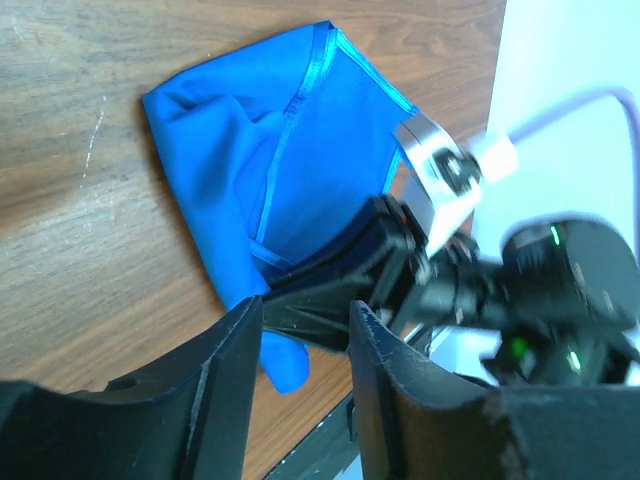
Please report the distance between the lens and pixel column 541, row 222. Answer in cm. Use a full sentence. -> Seen from the camera, pixel column 541, row 222 lies at a depth of 23.7 cm.
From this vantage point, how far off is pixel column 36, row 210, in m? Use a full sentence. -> The camera sees pixel column 36, row 210 at a depth of 0.173 m.
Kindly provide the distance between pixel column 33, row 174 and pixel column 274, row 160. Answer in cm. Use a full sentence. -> The direct distance between pixel column 33, row 174 and pixel column 274, row 160 works out to 14.0 cm.
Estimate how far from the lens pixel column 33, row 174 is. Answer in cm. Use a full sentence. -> Along the camera's viewing axis, pixel column 33, row 174 is 16.8 cm out.
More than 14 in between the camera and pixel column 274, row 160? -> Nope
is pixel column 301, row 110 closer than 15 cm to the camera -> Nope
